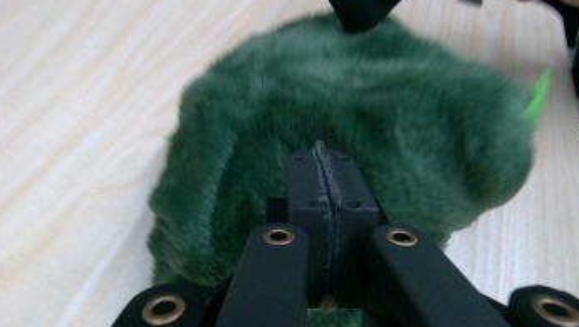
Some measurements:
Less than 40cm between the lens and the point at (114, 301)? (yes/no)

yes

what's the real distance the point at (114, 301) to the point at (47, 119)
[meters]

0.117m

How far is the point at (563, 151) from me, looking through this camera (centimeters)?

I'd estimate 23.4cm.

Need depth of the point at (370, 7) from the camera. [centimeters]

14.4cm from the camera.

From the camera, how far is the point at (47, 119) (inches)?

Estimated at 8.1in.

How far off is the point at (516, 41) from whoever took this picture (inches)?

It's 11.9in away.

